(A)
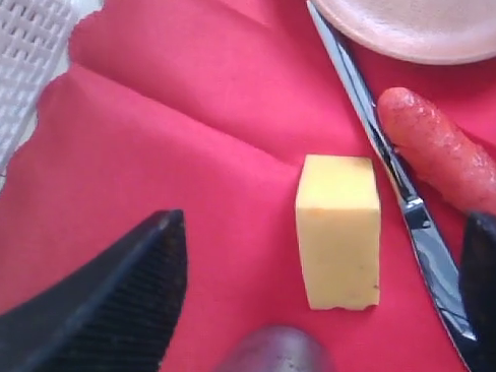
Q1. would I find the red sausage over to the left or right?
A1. right

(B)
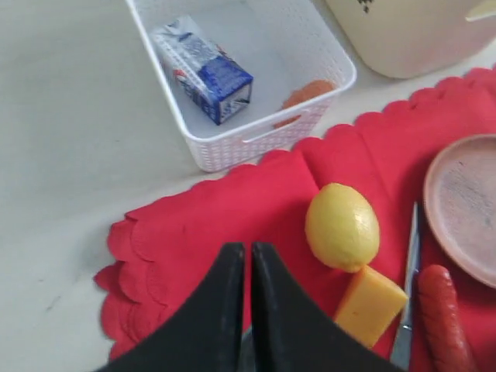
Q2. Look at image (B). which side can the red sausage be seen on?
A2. right

